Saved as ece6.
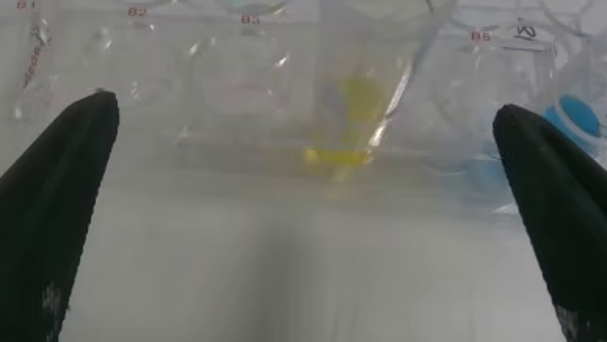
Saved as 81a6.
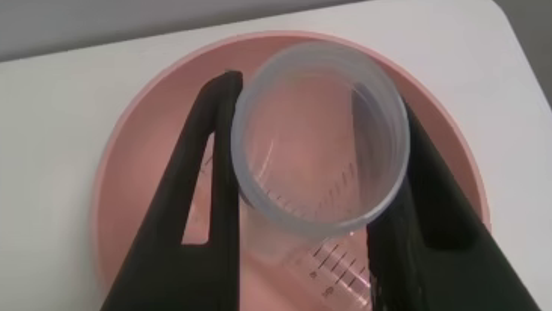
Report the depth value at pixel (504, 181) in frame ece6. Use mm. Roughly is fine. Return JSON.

{"answer_mm": 220}

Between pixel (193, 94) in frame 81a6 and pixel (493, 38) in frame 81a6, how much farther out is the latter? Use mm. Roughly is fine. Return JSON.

{"answer_mm": 88}

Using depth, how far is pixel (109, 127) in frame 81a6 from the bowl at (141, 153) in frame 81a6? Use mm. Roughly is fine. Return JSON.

{"answer_mm": 72}

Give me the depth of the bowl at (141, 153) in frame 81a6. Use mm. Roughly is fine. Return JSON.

{"answer_mm": 204}

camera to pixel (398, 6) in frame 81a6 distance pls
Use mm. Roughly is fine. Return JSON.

{"answer_mm": 304}

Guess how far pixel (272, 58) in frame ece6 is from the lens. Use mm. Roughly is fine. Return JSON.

{"answer_mm": 220}

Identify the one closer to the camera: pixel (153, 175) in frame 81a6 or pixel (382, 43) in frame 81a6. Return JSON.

{"answer": "pixel (153, 175) in frame 81a6"}

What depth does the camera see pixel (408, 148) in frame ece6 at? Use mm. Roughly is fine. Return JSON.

{"answer_mm": 219}

